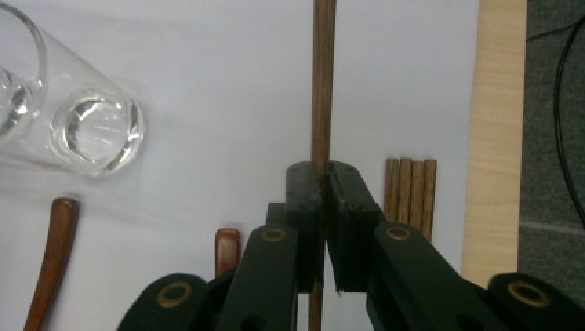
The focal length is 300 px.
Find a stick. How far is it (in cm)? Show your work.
Location: (64, 210)
Edge pixels: (43, 263), (64, 268)
Apparent span = √((64 - 43)² + (268 - 263)²) = 22 px
Physical span ≈ 1.4 cm
Distance from the camera = focal length × physical span / apparent span = 300 × 1.4 / 22 = 19.1 cm
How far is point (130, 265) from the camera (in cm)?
19.3
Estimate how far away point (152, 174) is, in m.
0.201
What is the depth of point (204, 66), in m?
0.211
